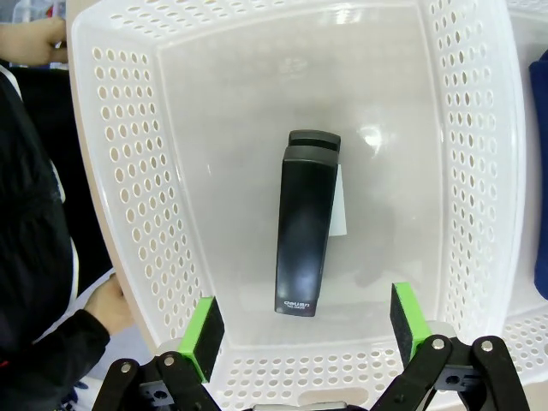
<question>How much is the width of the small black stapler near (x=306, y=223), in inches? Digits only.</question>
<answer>1.1</answer>
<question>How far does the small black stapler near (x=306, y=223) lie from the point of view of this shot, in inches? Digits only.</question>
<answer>6.6</answer>
